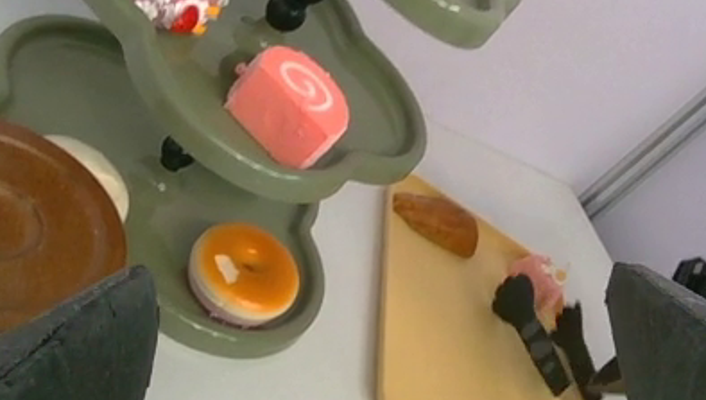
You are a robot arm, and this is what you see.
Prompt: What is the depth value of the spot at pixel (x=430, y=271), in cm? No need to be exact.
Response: ~67 cm.

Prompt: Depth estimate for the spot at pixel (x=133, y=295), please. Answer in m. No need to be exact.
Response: ~0.14 m.

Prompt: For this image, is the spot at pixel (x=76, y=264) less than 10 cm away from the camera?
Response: No.

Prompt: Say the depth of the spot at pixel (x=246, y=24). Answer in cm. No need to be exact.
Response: ~45 cm.

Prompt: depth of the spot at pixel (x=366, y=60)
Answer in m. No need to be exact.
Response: ~0.53 m.

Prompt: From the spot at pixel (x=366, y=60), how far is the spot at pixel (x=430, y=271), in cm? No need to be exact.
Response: ~22 cm.

